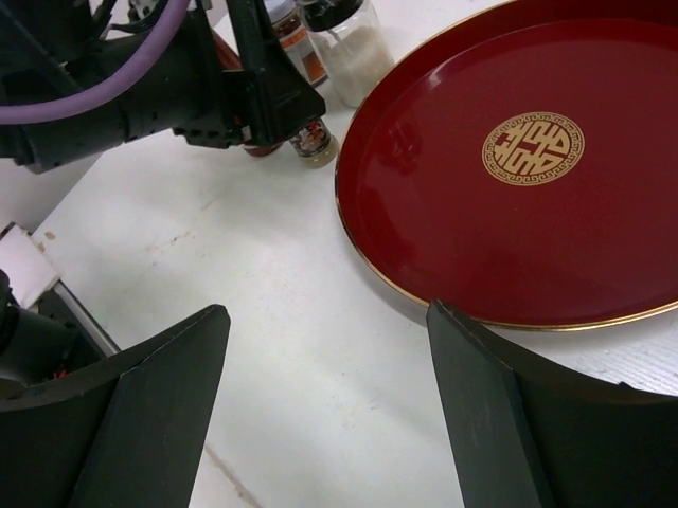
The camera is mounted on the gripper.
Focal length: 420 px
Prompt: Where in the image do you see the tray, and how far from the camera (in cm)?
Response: 509,222, 28.9 cm

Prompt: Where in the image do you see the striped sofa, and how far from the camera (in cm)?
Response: no striped sofa in view

